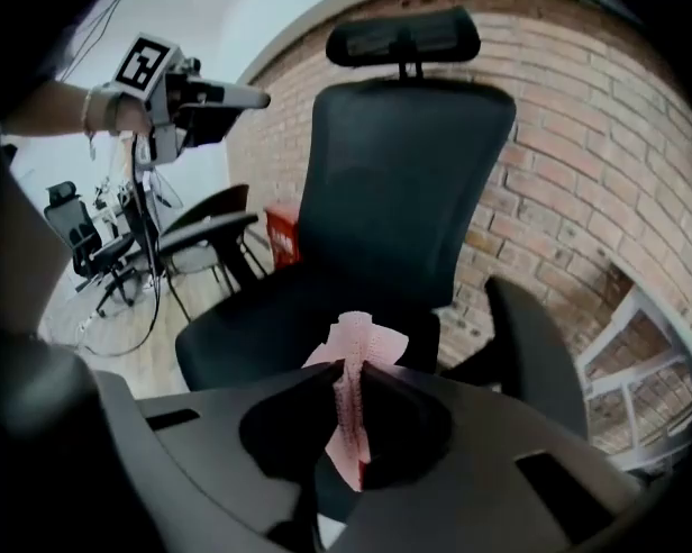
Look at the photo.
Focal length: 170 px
> How long would a straight line from the spot at (249,162) to the spot at (258,170) be (mm)? Roughly is fine. Write numbers in words.
two hundred fifty millimetres
> How much extra depth does the spot at (249,162) have over the spot at (248,359) (mm)? Roughly is fine. Write numbers in words.
one thousand thirty-one millimetres
> Depth-wise, which is further back, the spot at (291,259) or the spot at (316,164)?
the spot at (291,259)
> Can you measure the spot at (248,359) to the spot at (316,164) (mm)? Roughly is fine. Write numbers in words.
five hundred fifty-two millimetres
> How far is the spot at (276,154) to the spot at (291,259) (mm)? Roughly is fine. Write numbers in words.
seven hundred eighty-five millimetres
> The spot at (276,154) closer than the spot at (400,265)? (Y/N)
N
> Give me the depth of the spot at (258,170). Measure in mm. Roughly is fine. Write numbers in words.
one thousand two hundred fifty-two millimetres
